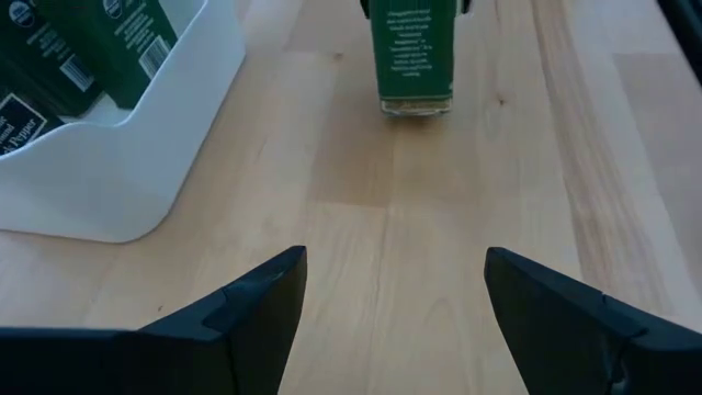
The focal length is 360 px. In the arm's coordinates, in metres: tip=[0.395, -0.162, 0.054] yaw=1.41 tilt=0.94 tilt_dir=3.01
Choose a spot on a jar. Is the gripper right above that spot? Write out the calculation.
Jar: pixel (411, 55)
Where the gripper would land: (383, 320)
Error right in the image ≈ 0.019 m
Error up in the image ≈ 0.119 m
Image right, in the arm's axes = (cos(yaw), sin(yaw)) = (cos(1.41), sin(1.41)) = (0.160, 0.987)
Image up, in the arm's axes = (-sin(yaw), cos(yaw)) = (-0.987, 0.160)
Move = error right * image right + error up * image up = 0.019 * (0.160, 0.987) + 0.119 * (-0.987, 0.160) = (-0.114, 0.038) m
Target = tip + move = (0.395, -0.162) + (-0.114, 0.038) = (0.281, -0.124) m
Length of the move = sqrt((-0.114)^2 + 0.038^2) = 0.120 m
Lined up (within 0.02 m)? 0.120 >= 0.02, so no
